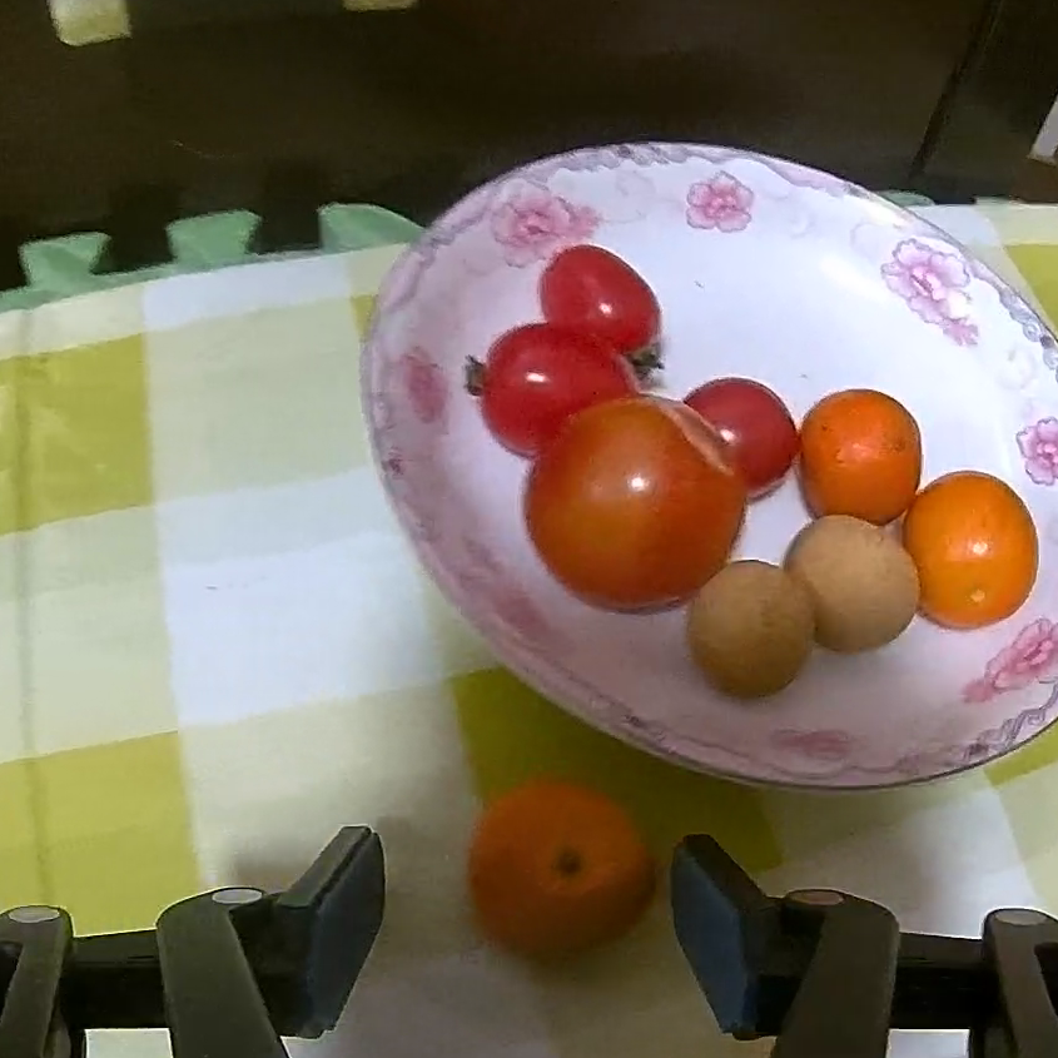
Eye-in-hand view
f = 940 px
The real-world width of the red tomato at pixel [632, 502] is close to 4.2 centimetres.
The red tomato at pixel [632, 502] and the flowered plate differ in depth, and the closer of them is the red tomato.
